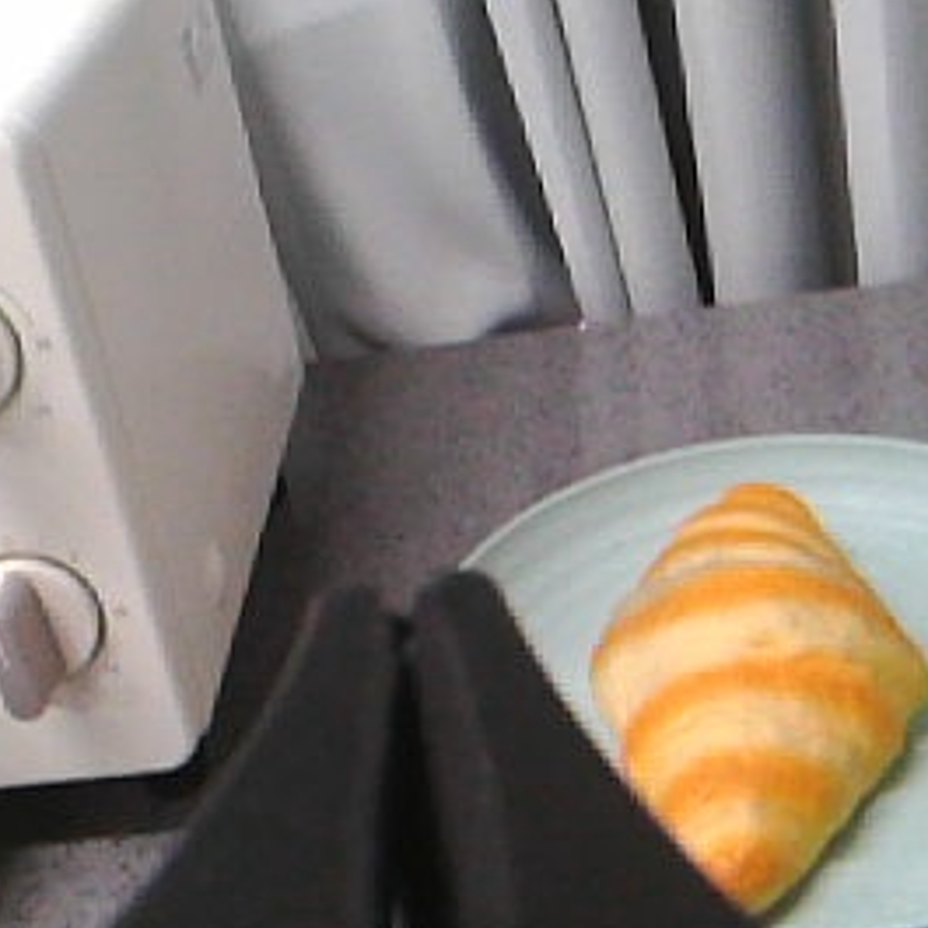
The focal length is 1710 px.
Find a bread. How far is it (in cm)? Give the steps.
Location: (758, 681)
Endpoints: (652, 568), (857, 807)
Size in pixels = √((857 − 652)² + (807 − 568)²) = 315 px
Real size ≈ 7.9 cm
Distance from the camera = focal length × real size ÷ size in pixels = 1710 × 7.9 ÷ 315 = 42.9 cm
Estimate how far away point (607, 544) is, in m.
0.523
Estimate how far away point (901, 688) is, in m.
0.419
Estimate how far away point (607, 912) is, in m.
0.074
